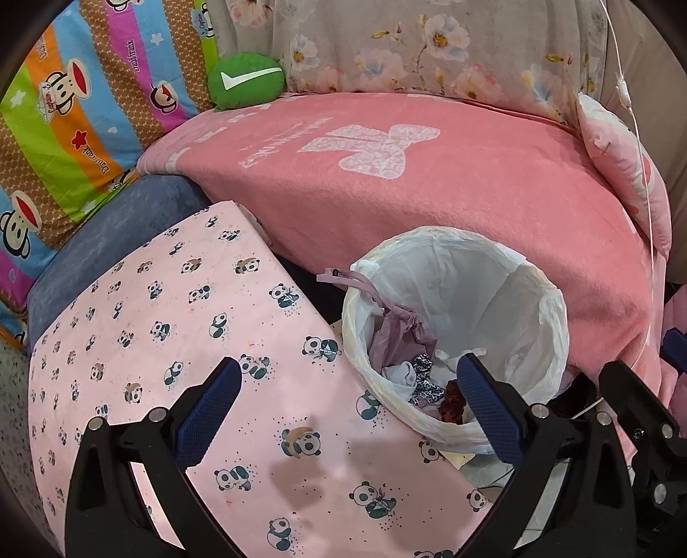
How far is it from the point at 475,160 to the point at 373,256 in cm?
28.5

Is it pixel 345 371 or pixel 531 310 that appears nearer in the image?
pixel 345 371

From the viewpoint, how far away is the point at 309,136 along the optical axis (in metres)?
0.498

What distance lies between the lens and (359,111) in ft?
2.001

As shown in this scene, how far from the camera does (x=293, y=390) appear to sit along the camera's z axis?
21.8 cm

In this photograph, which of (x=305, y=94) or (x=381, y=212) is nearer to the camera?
(x=381, y=212)

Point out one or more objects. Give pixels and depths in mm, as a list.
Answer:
- green cushion [245,80]: 812 mm
- white bag [507,301]: 306 mm

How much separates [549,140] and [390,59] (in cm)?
58.1

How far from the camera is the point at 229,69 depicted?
30.39 inches

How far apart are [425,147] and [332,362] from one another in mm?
404

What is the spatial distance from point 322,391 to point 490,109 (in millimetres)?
888

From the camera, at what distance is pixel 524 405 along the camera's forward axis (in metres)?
0.067

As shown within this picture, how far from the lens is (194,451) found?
0.204 feet

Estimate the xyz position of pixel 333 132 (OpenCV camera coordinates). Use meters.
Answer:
(-0.035, -0.320, 0.504)

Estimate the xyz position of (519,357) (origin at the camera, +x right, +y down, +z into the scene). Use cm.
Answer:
(21.2, 9.5, 27.1)

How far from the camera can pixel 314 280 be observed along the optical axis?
548 millimetres

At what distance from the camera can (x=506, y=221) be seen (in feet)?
0.940

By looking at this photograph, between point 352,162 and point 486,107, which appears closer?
point 352,162
